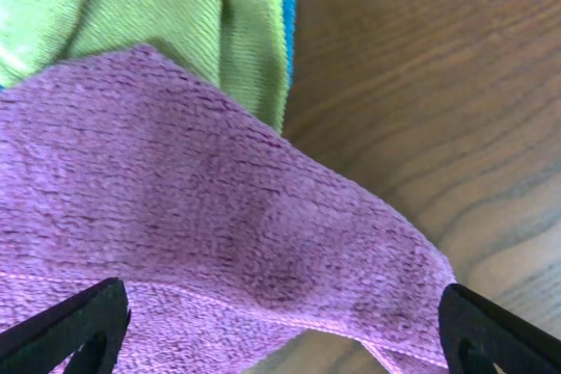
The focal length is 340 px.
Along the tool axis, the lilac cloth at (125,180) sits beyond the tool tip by 4 centimeters.
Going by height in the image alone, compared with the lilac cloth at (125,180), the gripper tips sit lower.
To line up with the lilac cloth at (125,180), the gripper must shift left.
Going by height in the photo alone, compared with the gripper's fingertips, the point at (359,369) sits lower.
